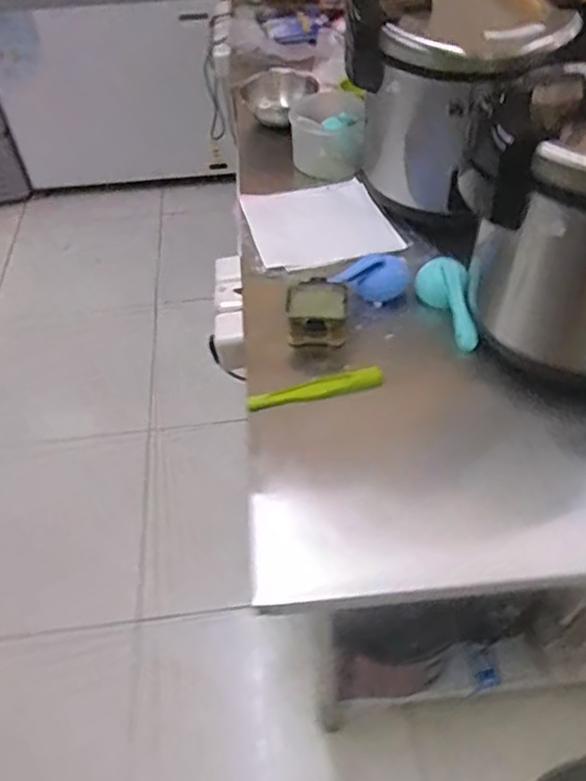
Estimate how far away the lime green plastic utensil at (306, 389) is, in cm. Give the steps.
Endpoints: (246, 404), (383, 374)
True size ≈ 21.8 cm
Size in pixels = √((383 - 246)² + (404 - 374)²) = 140 px
Focal length ≈ 660 px
Distance = focal length × true size / size in pixels = 660 × 21.8 / 140 = 102.8 cm
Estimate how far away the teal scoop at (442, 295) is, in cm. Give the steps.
Endpoints: (418, 270), (479, 343)
True size ≈ 16.0 cm
Size in pixels = √((479 - 418)² + (343 - 270)²) = 95 px
Distance = focal length × true size / size in pixels = 660 × 16.0 / 95 = 111.2 cm
